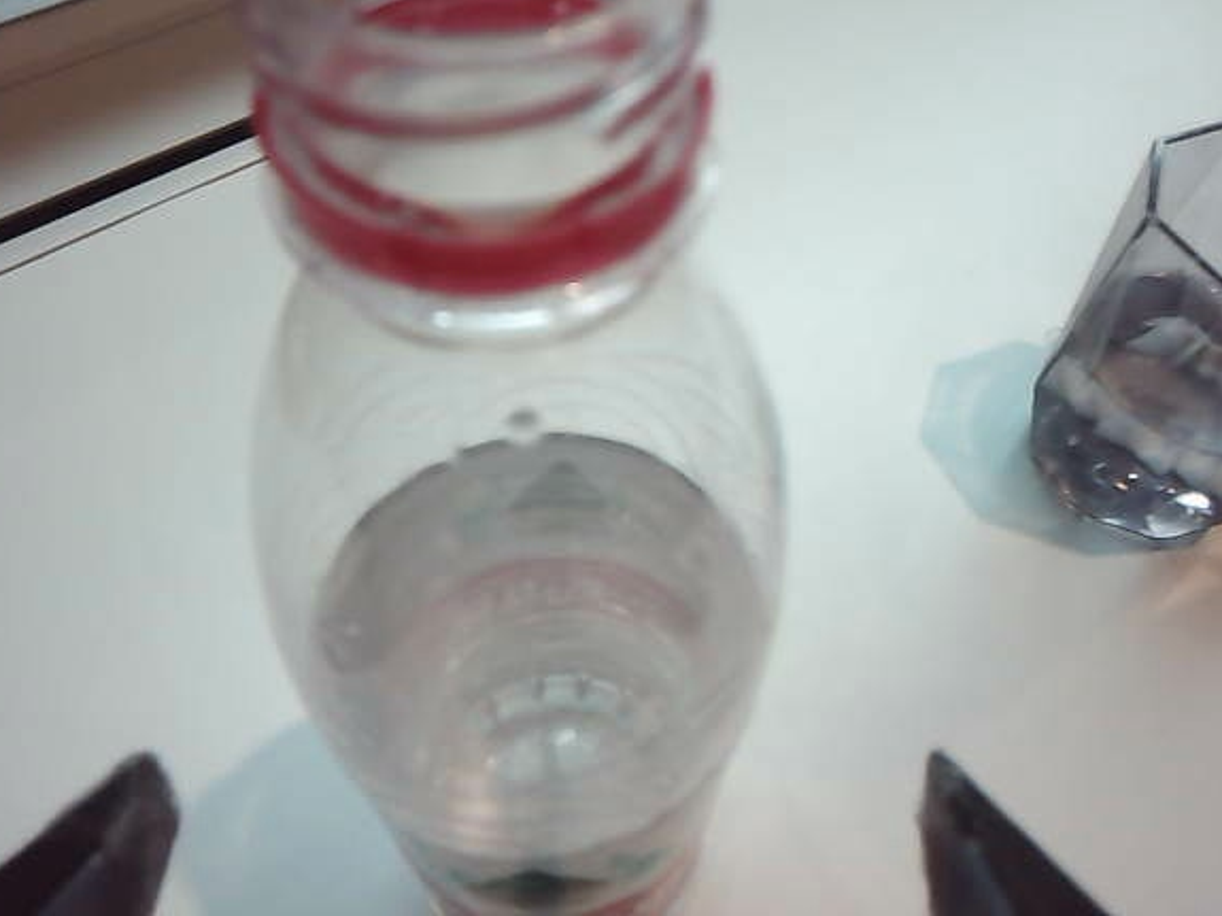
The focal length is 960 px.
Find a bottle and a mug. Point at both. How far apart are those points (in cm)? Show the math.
Bottle: pixel (519, 536), depth ~ 29.2 cm
Mug: pixel (1182, 353), depth ~ 24.2 cm
Gap across the image ~ 17.9 cm
Depth gap = 29.2 - 24.2 = 5.0 cm
Distance = sqrt(gap across the image**2 + depth gap**2) = sqrt(17.9**2 + 5.0**2) = 18.6 cm
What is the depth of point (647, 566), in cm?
28.6
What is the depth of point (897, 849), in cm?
24.0
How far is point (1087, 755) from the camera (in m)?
0.255
